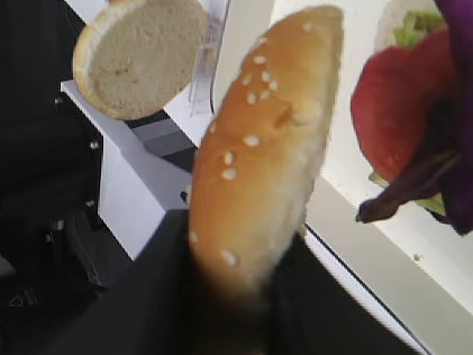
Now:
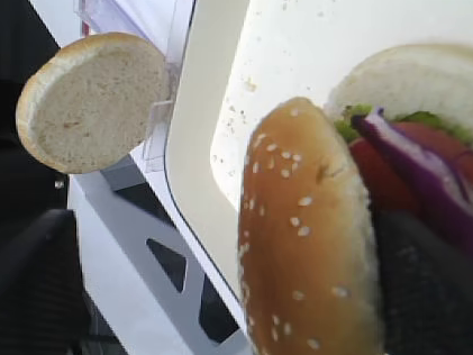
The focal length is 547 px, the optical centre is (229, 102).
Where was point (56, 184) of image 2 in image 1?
[91, 145]
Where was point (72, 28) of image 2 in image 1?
out of view
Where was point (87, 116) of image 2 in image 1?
[136, 64]
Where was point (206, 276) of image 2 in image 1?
hidden
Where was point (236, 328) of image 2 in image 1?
hidden
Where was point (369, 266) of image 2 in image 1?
moved
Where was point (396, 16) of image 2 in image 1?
out of view
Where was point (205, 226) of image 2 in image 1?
hidden
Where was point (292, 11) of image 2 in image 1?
out of view
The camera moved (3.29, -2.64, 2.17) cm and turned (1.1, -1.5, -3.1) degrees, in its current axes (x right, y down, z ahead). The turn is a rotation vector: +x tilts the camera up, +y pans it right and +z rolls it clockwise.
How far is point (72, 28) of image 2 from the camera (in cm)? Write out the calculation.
In image 1: out of view, so can't triangulate
Estimated depth ≈ 46.2 cm
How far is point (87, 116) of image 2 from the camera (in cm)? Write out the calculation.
In image 1: (136, 64)
Lens distortion: small
With the camera's turn undone = (136, 64) rotated by (-1.1, 1.5, 3.1) degrees = (153, 70)
Shift in x = 153 − 87 = 66 px
Pixels from centre = 153 − 229 = -76 px
Depth = (focal length × move right − pixels from centre × move ahead) / shift = (547 × 3.29 − (-76) × 2.17) / 66 = (1799.63 − (-164.92)) / 66 = 1964.55 / 66 = 29.8 cm
